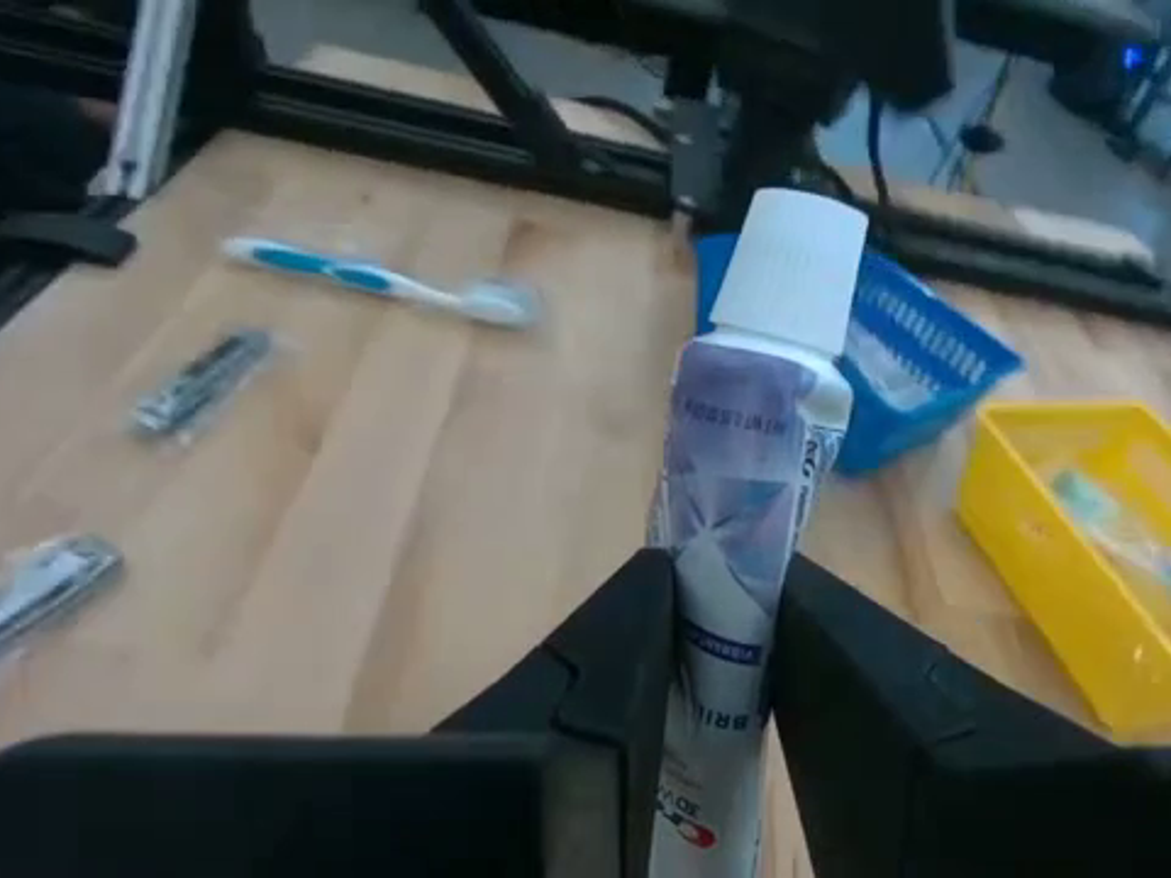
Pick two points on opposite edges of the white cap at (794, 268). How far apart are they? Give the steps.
True size ≈ 1.6 cm
Edges: (736, 253), (854, 284)
Size in pixels = √((854 - 736)² + (284 - 253)²) = 122 px
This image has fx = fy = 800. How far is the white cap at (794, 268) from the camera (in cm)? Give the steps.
Depth = focal length · true size / size in pixels = 800 · 1.6 / 122 = 10.5 cm
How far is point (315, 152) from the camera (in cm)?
51.6
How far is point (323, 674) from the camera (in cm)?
26.1
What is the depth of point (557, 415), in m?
0.381
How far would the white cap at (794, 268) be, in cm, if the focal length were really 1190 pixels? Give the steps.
Depth = focal length · true size / size in pixels = 1190 · 1.6 / 122 = 15.6 cm
